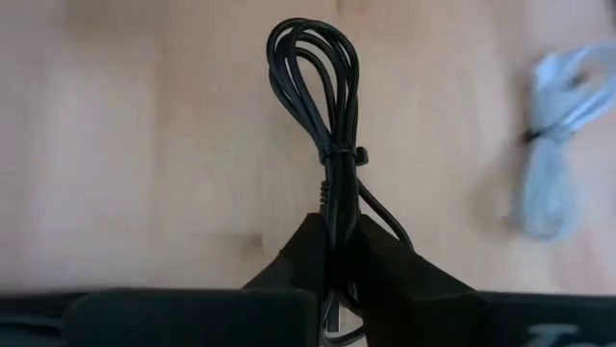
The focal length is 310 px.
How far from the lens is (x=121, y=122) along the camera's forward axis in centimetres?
15.7

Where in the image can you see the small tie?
[344, 154]

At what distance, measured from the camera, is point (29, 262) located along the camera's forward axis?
13.7 cm

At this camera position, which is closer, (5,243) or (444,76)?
(5,243)

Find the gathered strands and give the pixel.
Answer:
(337, 207)

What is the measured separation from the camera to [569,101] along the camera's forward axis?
7.14 inches

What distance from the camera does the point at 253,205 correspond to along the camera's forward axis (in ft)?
0.51

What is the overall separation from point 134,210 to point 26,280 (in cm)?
5.1

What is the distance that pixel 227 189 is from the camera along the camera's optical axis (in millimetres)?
155

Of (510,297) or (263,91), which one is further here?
(263,91)

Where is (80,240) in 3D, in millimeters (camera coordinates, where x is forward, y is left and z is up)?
(141, 106, -29)

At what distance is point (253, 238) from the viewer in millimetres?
151

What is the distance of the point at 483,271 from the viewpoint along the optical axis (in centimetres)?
16.1

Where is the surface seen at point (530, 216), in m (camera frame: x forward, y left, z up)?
(0.170, -0.122, -0.022)

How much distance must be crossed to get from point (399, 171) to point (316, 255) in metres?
0.11

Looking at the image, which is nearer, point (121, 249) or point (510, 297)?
point (510, 297)

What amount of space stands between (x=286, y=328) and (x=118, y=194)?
0.472 feet

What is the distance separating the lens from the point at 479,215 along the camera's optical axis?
0.554 feet

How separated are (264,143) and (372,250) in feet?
0.32
